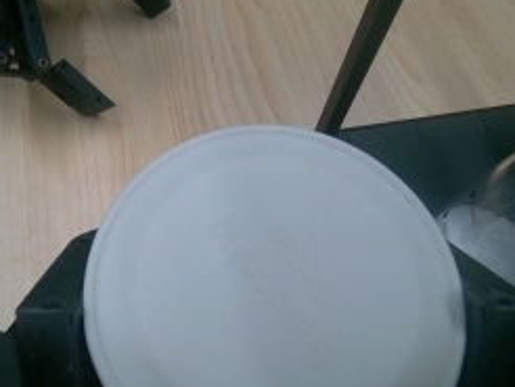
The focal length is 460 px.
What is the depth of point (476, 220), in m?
0.189
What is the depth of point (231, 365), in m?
0.070
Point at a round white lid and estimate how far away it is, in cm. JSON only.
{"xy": [275, 296], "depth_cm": 7.4}
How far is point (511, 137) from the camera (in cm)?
28.2
